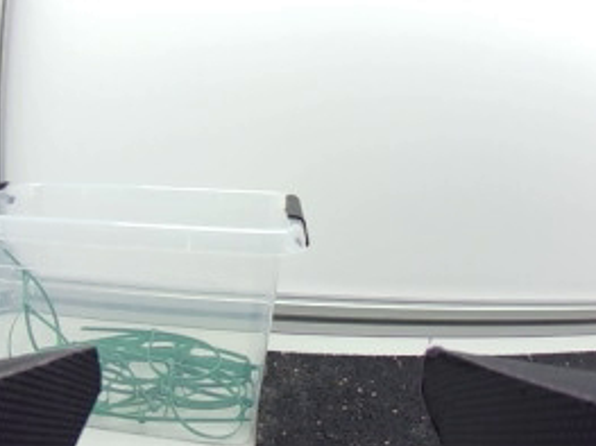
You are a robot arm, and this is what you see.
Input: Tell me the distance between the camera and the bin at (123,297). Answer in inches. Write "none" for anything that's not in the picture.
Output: 13.1 inches.
